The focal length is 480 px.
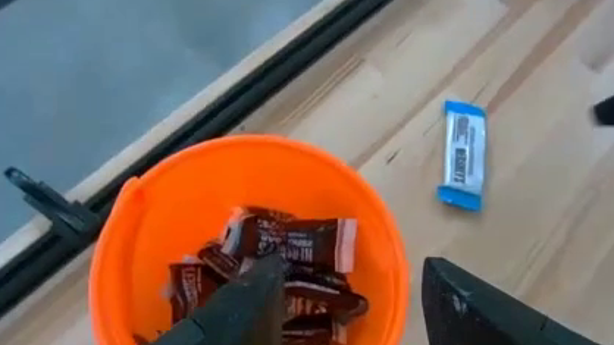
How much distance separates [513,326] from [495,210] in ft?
1.035

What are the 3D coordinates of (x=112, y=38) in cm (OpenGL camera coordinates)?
(-61.4, 42.0, -152.9)

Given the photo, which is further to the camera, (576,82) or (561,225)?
(576,82)

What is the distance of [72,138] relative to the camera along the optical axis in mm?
1363

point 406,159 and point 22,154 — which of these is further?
point 22,154

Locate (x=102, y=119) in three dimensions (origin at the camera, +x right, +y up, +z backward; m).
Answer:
(-0.594, 0.151, -1.393)

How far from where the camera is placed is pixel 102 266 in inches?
8.76

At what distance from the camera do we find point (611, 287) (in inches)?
13.33

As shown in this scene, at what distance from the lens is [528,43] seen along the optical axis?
43.8 centimetres

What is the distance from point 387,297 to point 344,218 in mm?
50

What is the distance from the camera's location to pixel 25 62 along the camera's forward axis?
1.481 meters

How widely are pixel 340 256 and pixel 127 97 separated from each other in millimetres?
1314

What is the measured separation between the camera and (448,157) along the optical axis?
37.2cm

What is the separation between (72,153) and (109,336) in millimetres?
1269

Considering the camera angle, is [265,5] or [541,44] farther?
[265,5]

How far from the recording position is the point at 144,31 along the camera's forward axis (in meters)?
1.544

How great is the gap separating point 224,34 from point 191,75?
184 millimetres

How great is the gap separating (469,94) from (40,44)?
1.508 m

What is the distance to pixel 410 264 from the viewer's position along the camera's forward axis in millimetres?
343

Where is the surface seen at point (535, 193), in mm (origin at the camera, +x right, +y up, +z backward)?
(180, -16, -371)

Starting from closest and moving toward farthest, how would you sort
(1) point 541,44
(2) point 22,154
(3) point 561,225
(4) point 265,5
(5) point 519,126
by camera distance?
(3) point 561,225 → (5) point 519,126 → (1) point 541,44 → (2) point 22,154 → (4) point 265,5

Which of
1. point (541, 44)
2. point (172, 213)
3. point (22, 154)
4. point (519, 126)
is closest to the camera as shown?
point (172, 213)

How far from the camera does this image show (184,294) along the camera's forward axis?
0.278m
